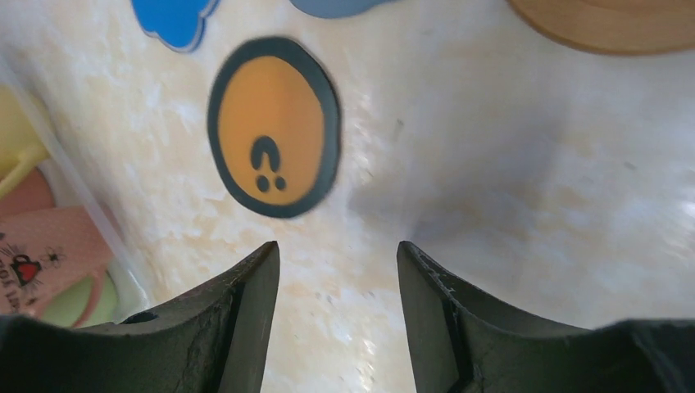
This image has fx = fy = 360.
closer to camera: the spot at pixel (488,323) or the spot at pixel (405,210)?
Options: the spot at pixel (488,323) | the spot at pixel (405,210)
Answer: the spot at pixel (488,323)
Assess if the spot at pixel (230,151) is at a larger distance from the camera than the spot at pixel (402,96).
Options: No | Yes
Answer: Yes
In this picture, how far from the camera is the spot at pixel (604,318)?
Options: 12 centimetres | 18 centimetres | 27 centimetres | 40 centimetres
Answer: 12 centimetres
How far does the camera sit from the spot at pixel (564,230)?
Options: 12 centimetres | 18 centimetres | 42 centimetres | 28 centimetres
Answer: 12 centimetres
